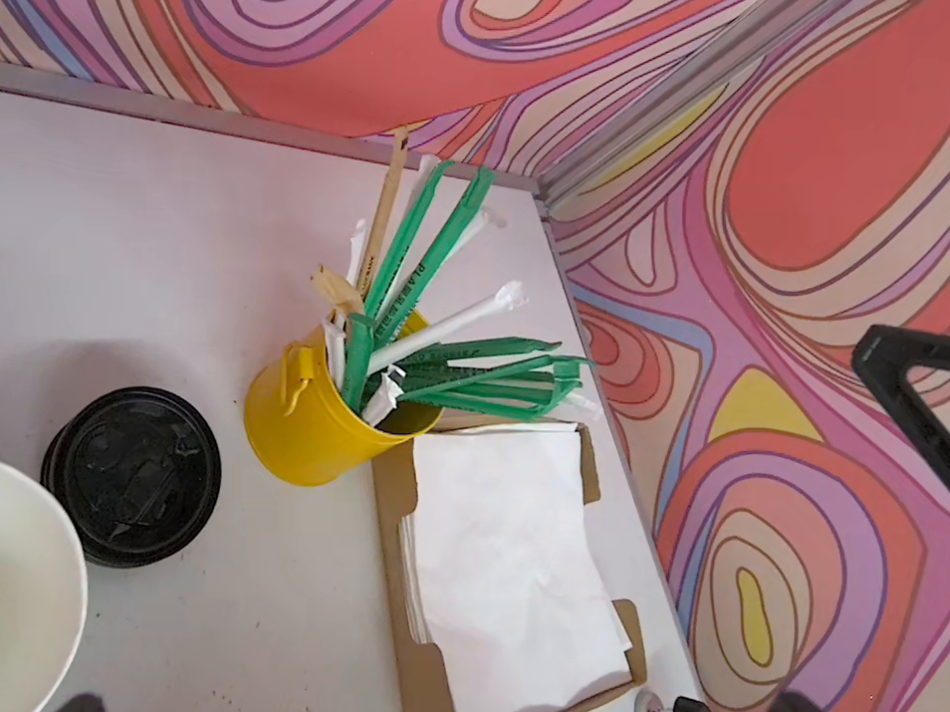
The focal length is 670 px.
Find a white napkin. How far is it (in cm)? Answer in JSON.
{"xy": [519, 621], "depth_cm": 50.9}
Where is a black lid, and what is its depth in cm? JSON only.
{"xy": [133, 468], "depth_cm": 38.3}
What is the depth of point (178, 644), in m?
0.390
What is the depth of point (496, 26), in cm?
60.1
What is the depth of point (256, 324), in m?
0.501
